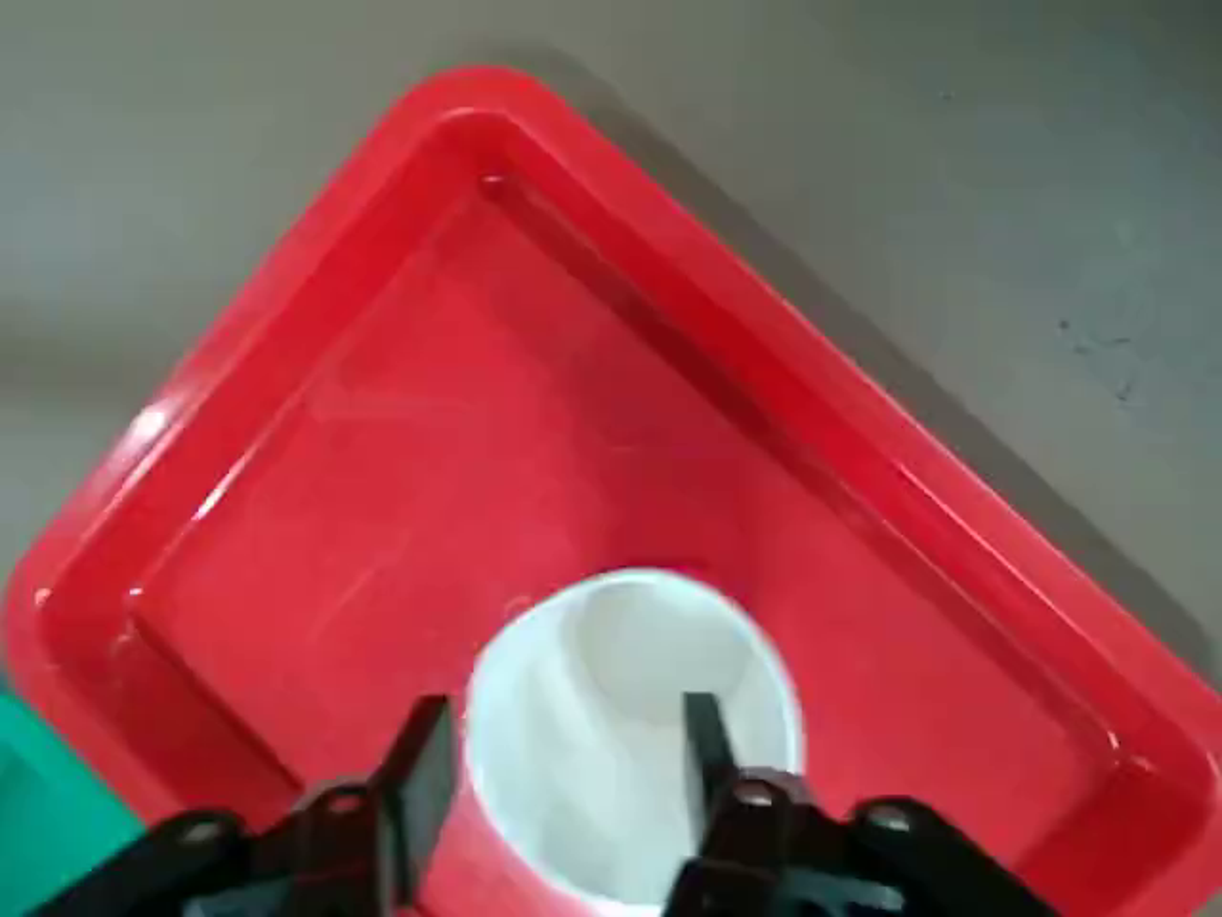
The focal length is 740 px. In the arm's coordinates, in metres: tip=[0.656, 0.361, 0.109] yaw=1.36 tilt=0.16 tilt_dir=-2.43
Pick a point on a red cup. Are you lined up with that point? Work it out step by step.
Red cup: at (611, 639)
Where the gripper would land: (609, 649)
Error right in the picture ~ 0.000 m
Error up in the picture ~ 0.003 m
Picture right, in the arm's axes = (cos(yaw), sin(yaw)) = (cos(1.36), sin(1.36)) = (0.209, 0.978)
Picture up, in the arm's axes = (-sin(yaw), cos(yaw)) = (-0.978, 0.209)
Move = error right * picture right + error up * picture up = 0.000 * (0.209, 0.978) + 0.003 * (-0.978, 0.209) = (-0.003, 0.001) m
Goal = tip + move = (0.656, 0.361) + (-0.003, 0.001) = (0.653, 0.362) m
Length of the move = sqrt((-0.003)**2 + 0.001**2) = 0.003 m
Lined up (within 0.02 m)? 0.003 < 0.02, so yes
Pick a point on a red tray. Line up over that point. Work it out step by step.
Red tray: at (401, 461)
Where the gripper would land: (609, 649)
Error right in the picture ~ -0.078 m
Error up in the picture ~ 0.054 m
Picture right, in the arm's axes = (cos(yaw), sin(yaw)) = (cos(1.36), sin(1.36)) = (0.209, 0.978)
Picture up, in the arm's axes = (-sin(yaw), cos(yaw)) = (-0.978, 0.209)
Move = error right * picture right + error up * picture up = -0.078 * (0.209, 0.978) + 0.054 * (-0.978, 0.209) = (-0.069, -0.065) m
Goal = tip + move = (0.656, 0.361) + (-0.069, -0.065) = (0.587, 0.296) m
Length of the move = sqrt((-0.069)**2 + (-0.065)**2) = 0.095 m
Lined up to begin with (within 0.02 m)? 0.095 >= 0.02, so no
